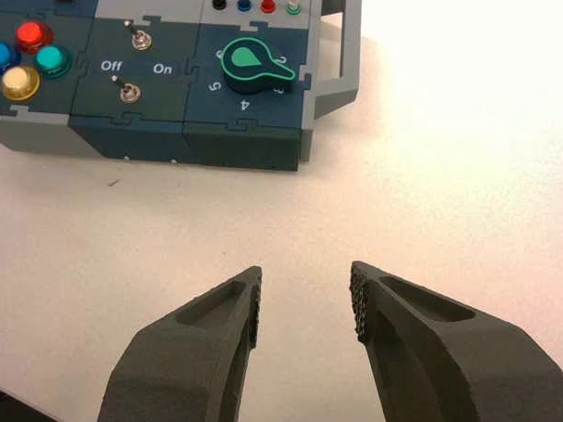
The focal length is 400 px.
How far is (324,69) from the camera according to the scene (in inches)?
17.11

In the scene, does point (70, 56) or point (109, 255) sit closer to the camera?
point (70, 56)

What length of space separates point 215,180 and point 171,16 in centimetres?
16.0

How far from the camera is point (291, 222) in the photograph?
398 millimetres

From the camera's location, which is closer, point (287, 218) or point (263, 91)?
point (263, 91)

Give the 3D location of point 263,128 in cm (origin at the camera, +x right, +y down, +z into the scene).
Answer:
(-1.4, -6.9, 32.8)

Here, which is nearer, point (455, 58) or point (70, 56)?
point (70, 56)

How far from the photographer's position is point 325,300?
378mm

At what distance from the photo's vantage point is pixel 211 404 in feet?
0.227

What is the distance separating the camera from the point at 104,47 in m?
0.352

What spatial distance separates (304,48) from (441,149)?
7.17 inches

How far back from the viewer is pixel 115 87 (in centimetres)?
34.2

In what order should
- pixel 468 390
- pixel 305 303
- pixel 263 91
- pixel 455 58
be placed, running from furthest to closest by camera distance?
pixel 455 58 → pixel 305 303 → pixel 263 91 → pixel 468 390

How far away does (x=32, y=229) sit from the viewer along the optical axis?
40.2cm

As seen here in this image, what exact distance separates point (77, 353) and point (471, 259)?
38.8cm

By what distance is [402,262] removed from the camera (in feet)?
1.266

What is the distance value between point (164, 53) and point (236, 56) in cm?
7.4

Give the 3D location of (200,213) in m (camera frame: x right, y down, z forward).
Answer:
(-0.082, 0.003, 0.402)

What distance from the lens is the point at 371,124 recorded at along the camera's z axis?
42.3 centimetres

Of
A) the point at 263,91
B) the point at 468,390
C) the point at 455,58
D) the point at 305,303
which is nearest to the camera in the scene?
the point at 468,390

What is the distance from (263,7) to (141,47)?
4.57 inches

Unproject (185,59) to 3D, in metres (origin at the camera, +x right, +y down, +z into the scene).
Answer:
(-0.084, -0.134, 0.347)
